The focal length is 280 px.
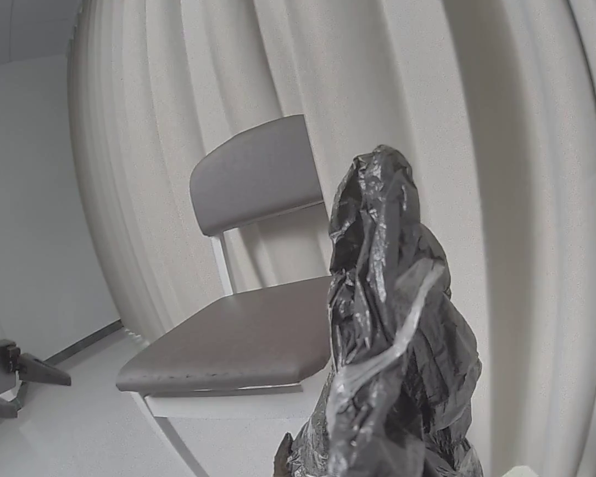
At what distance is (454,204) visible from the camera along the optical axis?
325 millimetres

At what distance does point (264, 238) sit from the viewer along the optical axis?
0.78 meters

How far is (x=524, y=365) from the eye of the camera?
1.019 ft

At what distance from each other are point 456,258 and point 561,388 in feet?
0.78

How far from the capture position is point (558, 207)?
0.24 m

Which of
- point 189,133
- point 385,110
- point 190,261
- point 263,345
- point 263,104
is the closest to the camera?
point 263,345

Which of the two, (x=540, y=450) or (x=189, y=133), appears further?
(x=189, y=133)

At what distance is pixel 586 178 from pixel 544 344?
261 millimetres

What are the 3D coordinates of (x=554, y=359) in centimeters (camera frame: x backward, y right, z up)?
(-26.8, 35.5, -16.1)

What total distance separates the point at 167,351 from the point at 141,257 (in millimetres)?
1070

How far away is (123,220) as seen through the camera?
1.37m

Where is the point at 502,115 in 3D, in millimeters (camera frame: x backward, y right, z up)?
(-270, 224, 157)

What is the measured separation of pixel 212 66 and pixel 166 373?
74.2cm

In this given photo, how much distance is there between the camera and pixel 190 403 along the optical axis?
0.38 metres

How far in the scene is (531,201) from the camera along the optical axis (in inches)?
11.23

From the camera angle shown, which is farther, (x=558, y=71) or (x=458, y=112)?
(x=458, y=112)

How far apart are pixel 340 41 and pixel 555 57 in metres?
0.30

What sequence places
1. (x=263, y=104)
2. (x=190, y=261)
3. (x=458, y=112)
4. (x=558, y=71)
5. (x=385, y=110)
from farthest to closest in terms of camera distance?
(x=190, y=261) > (x=263, y=104) > (x=385, y=110) > (x=458, y=112) > (x=558, y=71)

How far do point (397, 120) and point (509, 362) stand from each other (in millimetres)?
397

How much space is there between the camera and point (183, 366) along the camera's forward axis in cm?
36.6

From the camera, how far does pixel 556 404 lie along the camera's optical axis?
24.0 cm

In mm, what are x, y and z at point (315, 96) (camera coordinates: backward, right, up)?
(-431, 17, 216)

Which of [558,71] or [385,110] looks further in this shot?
[385,110]
